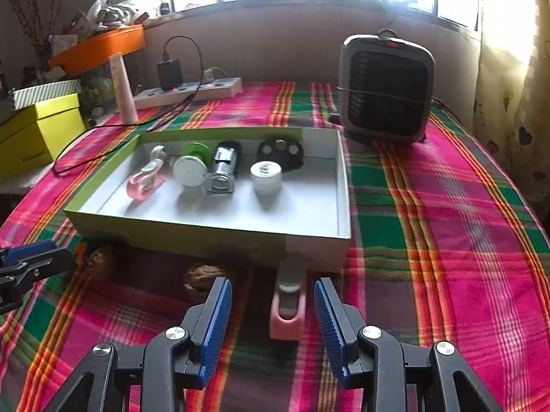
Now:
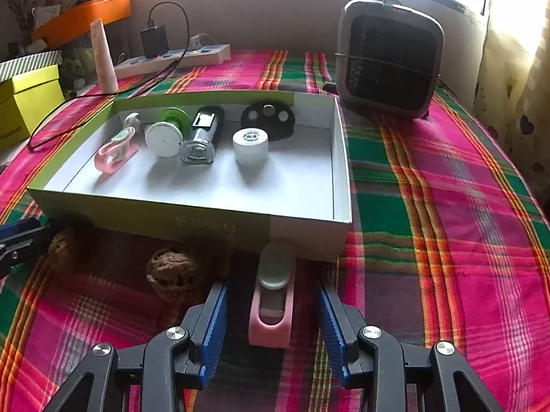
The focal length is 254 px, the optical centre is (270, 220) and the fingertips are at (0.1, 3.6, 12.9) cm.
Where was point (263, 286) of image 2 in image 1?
[281, 290]
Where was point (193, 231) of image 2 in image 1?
[221, 249]
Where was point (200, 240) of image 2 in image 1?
[227, 256]
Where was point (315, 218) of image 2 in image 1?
[322, 236]
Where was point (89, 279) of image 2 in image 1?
[128, 291]
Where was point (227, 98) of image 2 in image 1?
[243, 134]
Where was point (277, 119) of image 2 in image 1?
[288, 152]
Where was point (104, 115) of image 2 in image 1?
[131, 147]
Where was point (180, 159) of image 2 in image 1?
[205, 189]
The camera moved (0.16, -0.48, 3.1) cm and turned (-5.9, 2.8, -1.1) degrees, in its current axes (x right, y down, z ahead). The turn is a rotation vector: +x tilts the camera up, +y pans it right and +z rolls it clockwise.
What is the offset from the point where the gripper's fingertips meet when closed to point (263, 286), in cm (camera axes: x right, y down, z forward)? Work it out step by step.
In image 1: (281, 290)
Lens distortion: small
With the camera's turn undone = (281, 290) rotated by (5.9, -2.8, 1.1) degrees = (267, 263)
Parallax in y = 263 - 286 = -23 px
Pixels from centre = 263 - 220 = 43 px
Depth = (focal length × move down - pixels from centre × move ahead) / parallax = (254 × (-0.48) - 43 × 3.1) / (-23) = (-121.92 - 133.3) / (-23) = -255.22 / (-23) = 11.1 cm
Right of the camera = (x - centre x) × depth / focal length = (263 - 270) × 11.1 / 254 = -0.3 cm
Down from the camera = (y - centre y) × depth / focal length = (286 - 220) × 11.1 / 254 = 2.9 cm
From the fingertips = (right, down, depth) - fingertips = (-0.3, 2.9, 11.1) - (0.1, 3.6, 12.9) = (-0.4, -0.7, -1.8) cm
Between the fingers? maybe
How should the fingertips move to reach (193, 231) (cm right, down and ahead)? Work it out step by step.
In image 1: (221, 249)
Lens distortion: too large to triangulate
Depth by eye ≈ 13.3 cm
Right of the camera ≈ -4.2 cm
Down from the camera ≈ 0.6 cm
From the fingertips = (right, down, depth) - fingertips = (-4.2, 0.6, 13.3) - (0.1, 3.6, 12.9) = (-4.3, -3.0, 0.4) cm
Between the fingers? no
